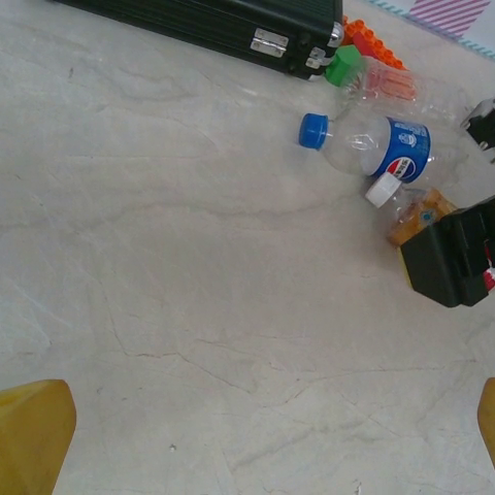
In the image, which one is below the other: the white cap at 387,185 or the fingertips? The fingertips
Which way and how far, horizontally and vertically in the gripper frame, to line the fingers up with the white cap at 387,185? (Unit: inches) Right: 4.0 in; down: 1.3 in
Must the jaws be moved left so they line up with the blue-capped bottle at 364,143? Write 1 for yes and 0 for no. 0
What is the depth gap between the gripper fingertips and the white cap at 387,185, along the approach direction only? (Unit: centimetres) 27.9 cm
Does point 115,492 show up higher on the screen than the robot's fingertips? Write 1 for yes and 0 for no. 0
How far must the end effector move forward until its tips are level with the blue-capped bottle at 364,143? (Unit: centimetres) 29.0 cm
